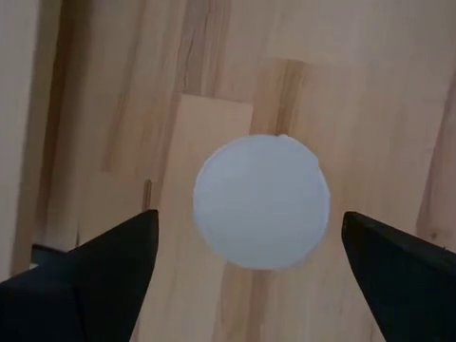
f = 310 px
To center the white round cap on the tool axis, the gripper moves 0.1 cm to the right and 1.3 cm up.
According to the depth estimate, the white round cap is 10.1 cm from the camera.
